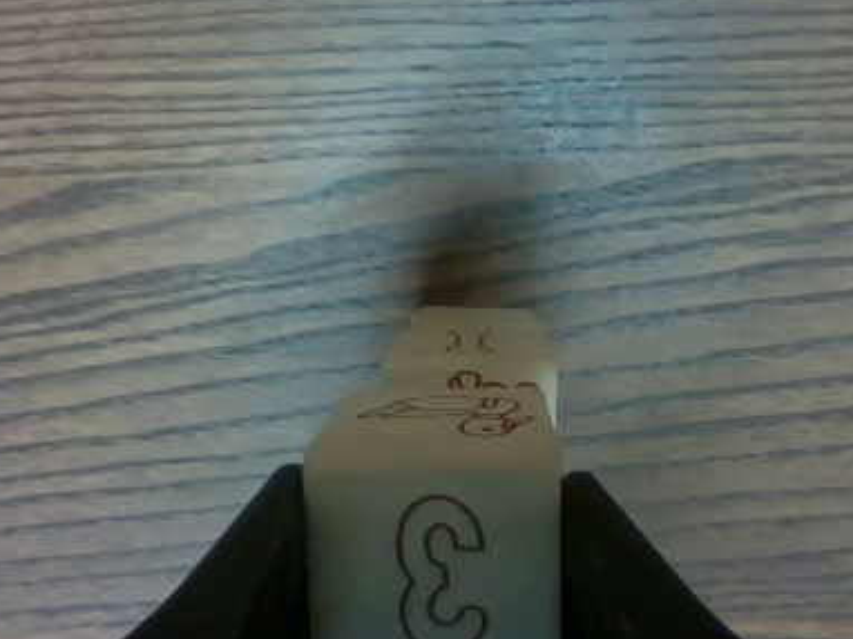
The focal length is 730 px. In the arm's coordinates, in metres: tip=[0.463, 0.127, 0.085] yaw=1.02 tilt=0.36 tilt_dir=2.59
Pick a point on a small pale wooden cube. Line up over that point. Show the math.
Small pale wooden cube: pixel (432, 465)
Where the gripper would land: (456, 508)
Offset right in the image ~ -0.002 m
Offset up in the image ~ 0.011 m
Image right, in the arm's axes = (cos(yaw), sin(yaw)) = (cos(1.02), sin(1.02)) = (0.523, 0.852)
Image up, in the arm's axes = (-sin(yaw), cos(yaw)) = (-0.852, 0.523)
Move = offset right * image right + offset up * image up = -0.002 * (0.523, 0.852) + 0.011 * (-0.852, 0.523) = (-0.010, 0.004) m
New position = tip + move = (0.463, 0.127) + (-0.010, 0.004) = (0.453, 0.131) m
Distance to move = sqrt((-0.010)**2 + 0.004**2) = 0.011 m
Lined up to begin with (within 0.02 m)? 0.011 < 0.02, so yes
